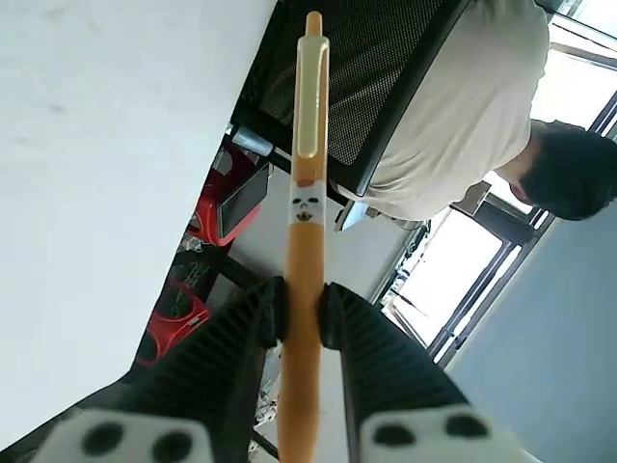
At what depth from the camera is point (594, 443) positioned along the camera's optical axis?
223.6cm

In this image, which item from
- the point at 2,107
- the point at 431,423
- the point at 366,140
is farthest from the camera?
the point at 366,140

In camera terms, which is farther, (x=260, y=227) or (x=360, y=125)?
(x=260, y=227)

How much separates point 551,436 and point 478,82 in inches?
90.03

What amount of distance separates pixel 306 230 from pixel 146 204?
0.427 meters

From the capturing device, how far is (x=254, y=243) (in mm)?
2482

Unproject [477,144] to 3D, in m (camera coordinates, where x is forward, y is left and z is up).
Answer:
(0.821, -0.299, 0.165)

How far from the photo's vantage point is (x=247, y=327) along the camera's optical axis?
0.112 meters

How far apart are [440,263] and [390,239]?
0.975 ft

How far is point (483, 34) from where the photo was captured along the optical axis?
72.4 cm

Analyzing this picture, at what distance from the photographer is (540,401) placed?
2.317 m

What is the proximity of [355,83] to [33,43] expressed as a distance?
0.456 metres

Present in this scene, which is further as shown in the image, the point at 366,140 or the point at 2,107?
the point at 366,140

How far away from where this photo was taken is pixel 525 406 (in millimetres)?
2348

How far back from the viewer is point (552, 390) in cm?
228.3

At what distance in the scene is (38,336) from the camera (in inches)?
19.16

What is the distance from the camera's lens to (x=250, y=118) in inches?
29.95

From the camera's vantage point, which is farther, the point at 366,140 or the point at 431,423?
the point at 366,140

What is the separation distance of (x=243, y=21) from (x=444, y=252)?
2.002m

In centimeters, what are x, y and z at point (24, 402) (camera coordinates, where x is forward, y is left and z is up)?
(53.3, 36.3, -21.0)

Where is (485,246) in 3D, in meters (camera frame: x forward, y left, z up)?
(2.233, -0.852, -0.075)

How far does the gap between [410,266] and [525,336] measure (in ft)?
2.252

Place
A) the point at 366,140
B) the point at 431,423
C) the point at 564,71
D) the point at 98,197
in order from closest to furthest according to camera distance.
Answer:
the point at 431,423
the point at 98,197
the point at 366,140
the point at 564,71
